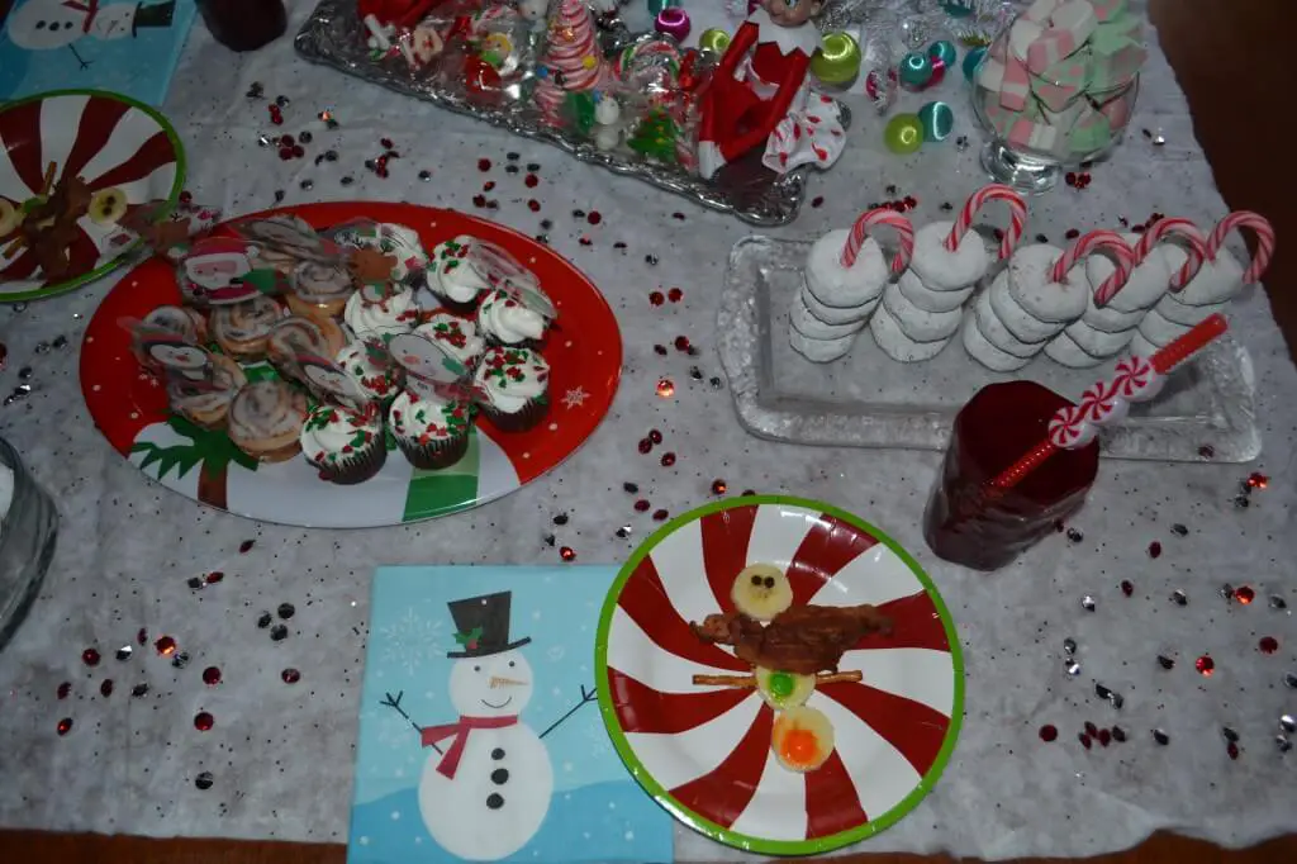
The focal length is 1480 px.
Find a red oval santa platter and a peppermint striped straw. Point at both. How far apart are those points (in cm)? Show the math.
Red oval santa platter: at (395, 483), depth: about 93.6 cm
Peppermint striped straw: at (1112, 400), depth: about 75.7 cm
Difference across the image: about 40.0 cm
Depth difference = 93.6 - 75.7 = 17.9 cm
Distance = sqrt(difference across the image^2 + depth difference^2) = sqrt(40.0^2 + 17.9^2) = 43.8 cm
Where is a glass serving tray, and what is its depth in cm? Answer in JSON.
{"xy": [942, 380], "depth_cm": 98.6}
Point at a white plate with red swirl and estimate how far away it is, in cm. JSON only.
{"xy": [751, 726], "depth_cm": 85.8}
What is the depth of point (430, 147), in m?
1.10
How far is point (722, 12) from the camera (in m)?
1.15
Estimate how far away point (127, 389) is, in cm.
95.8
